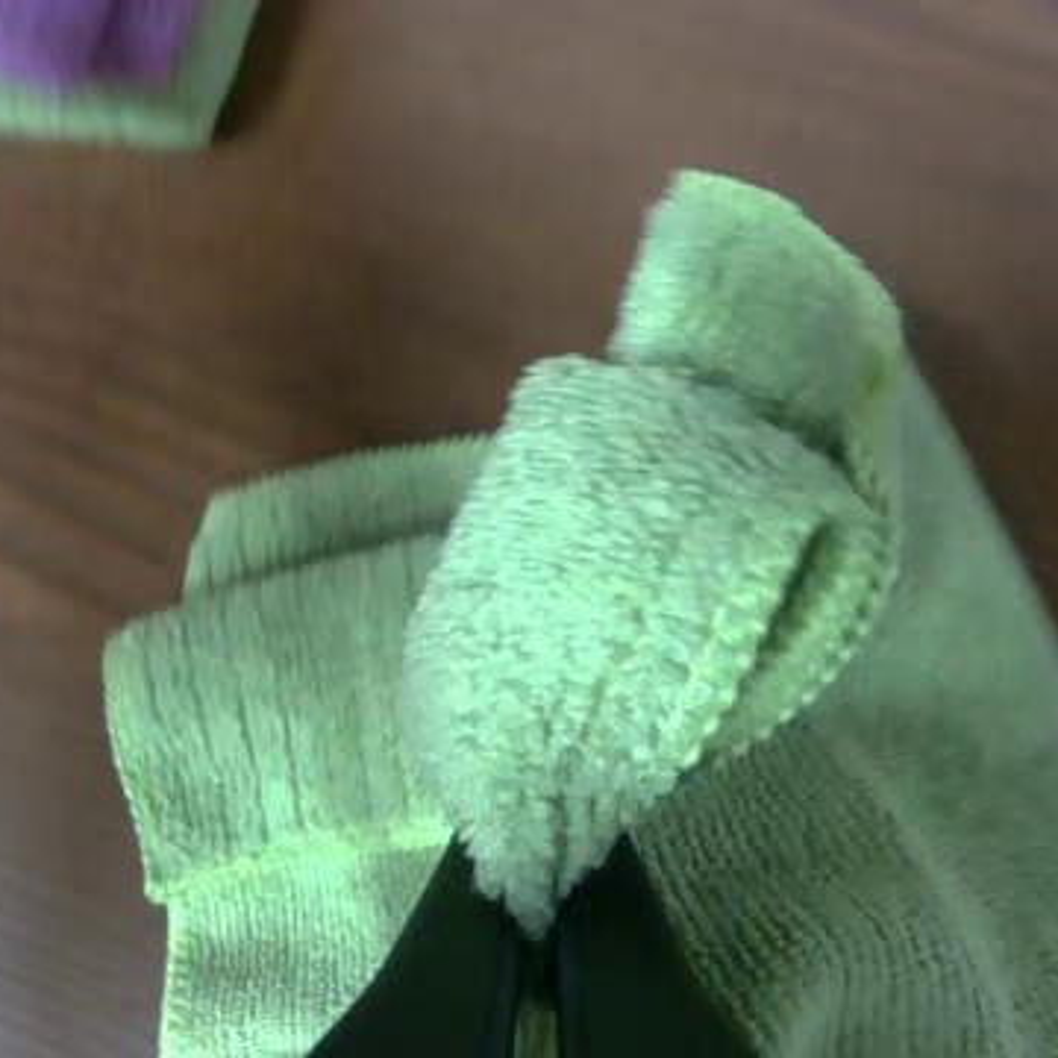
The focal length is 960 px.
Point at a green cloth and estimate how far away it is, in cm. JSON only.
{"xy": [859, 783], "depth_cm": 17.2}
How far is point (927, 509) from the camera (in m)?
0.20
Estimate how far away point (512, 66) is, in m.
0.25
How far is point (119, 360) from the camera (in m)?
0.23
